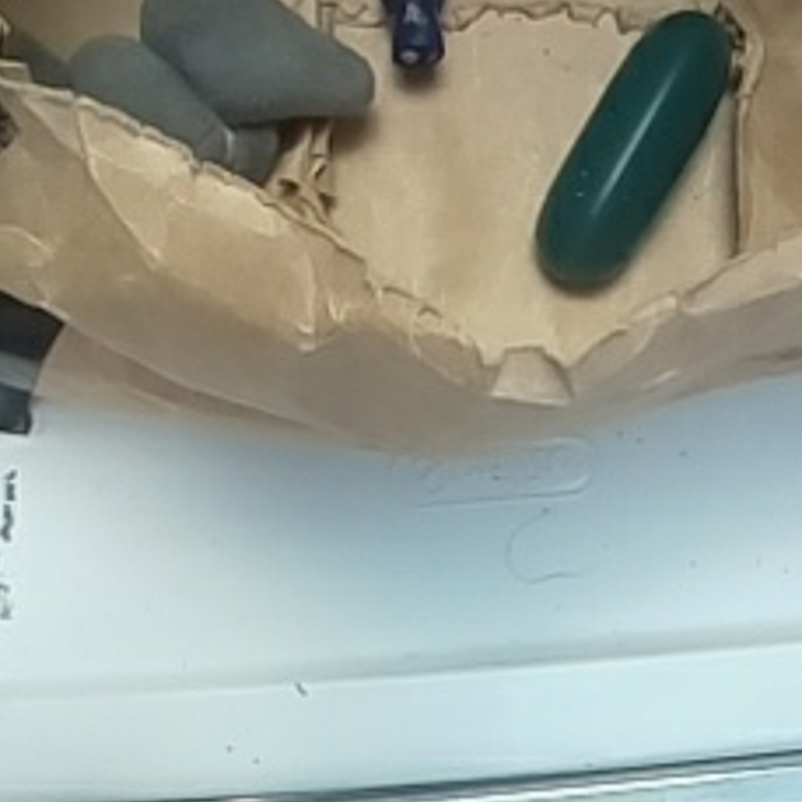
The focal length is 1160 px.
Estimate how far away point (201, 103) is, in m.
0.26
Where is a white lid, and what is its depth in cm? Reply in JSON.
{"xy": [485, 604], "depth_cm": 28.1}
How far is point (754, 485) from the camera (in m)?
0.28
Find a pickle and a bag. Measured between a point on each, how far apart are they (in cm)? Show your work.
Pickle: at (632, 145), depth ≈ 27.0 cm
Bag: at (376, 355), depth ≈ 15.9 cm
Offset across the image ≈ 8.6 cm
Depth offset = 27.0 − 15.9 = 11.1 cm
Total distance = √(offset across the image² + depth offset²) = √(8.6² + 11.1²) = 14.0 cm
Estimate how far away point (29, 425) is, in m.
0.29
